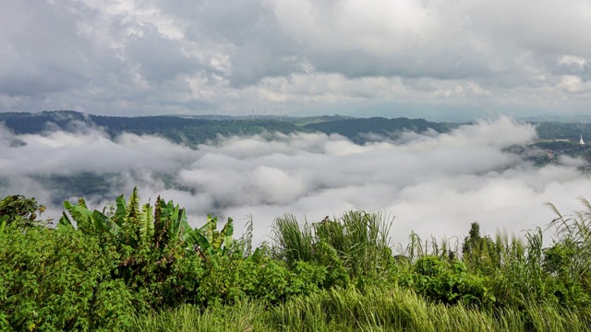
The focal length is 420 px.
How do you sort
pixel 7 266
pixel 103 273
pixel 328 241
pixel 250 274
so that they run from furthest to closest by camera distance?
pixel 328 241 → pixel 250 274 → pixel 103 273 → pixel 7 266

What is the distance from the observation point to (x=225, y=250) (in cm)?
706

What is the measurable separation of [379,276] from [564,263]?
2.66 meters

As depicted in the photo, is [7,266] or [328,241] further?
[328,241]

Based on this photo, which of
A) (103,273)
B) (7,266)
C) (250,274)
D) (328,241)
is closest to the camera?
(7,266)

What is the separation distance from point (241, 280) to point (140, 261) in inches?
55.6

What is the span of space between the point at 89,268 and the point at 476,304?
4932 millimetres

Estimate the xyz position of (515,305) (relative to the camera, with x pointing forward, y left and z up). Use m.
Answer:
(5.59, -2.90, -1.84)

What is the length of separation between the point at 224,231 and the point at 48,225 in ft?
9.08

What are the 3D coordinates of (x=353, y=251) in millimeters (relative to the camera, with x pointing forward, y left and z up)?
(7430, -1011, -1496)

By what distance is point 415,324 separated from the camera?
512 centimetres

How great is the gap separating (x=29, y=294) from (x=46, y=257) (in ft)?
1.28

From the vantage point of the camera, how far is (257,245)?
25.4ft

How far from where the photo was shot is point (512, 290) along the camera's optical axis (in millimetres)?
5680

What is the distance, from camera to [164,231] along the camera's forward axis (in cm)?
629

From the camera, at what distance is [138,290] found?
5.82m

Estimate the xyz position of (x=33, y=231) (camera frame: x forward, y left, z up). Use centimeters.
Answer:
(480, 296, -74)

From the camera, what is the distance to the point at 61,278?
168 inches

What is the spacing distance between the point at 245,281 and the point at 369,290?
179cm

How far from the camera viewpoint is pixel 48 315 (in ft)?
13.8

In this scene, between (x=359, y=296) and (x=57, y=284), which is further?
(x=359, y=296)

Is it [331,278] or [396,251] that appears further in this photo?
[396,251]

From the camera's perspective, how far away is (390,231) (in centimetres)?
777
